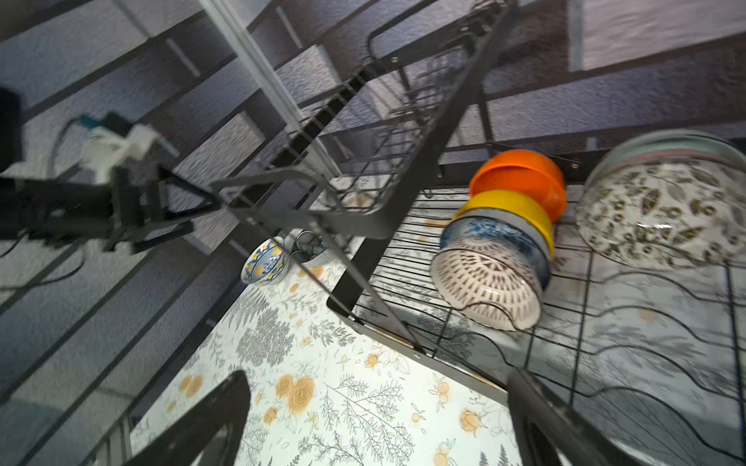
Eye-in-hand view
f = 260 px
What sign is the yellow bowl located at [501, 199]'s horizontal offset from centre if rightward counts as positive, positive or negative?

positive

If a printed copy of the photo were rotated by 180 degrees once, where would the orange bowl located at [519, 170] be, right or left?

left

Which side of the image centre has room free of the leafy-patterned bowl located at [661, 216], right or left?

left

